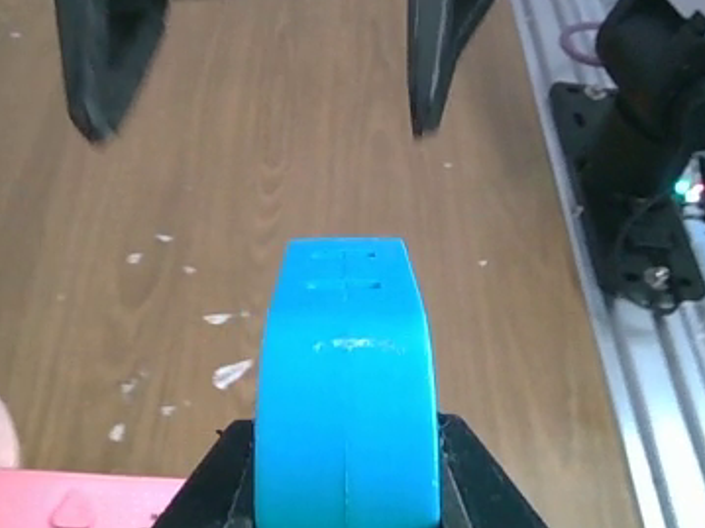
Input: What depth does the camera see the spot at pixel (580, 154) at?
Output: Maybe 54.8 centimetres.
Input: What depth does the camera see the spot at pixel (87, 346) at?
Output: Maybe 40.1 centimetres.
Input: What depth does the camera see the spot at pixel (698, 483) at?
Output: Maybe 41.5 centimetres.
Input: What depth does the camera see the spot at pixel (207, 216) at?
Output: Maybe 46.7 centimetres.
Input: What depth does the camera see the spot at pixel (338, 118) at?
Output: Maybe 54.3 centimetres.
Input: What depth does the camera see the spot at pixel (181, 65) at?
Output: Maybe 54.9 centimetres.
